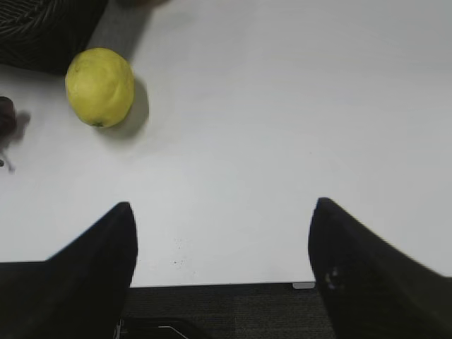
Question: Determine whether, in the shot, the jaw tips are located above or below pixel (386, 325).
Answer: above

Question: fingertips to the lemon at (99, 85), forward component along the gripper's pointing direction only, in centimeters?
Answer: 22.5

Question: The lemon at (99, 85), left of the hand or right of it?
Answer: left

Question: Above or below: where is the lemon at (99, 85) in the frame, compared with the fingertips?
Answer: above

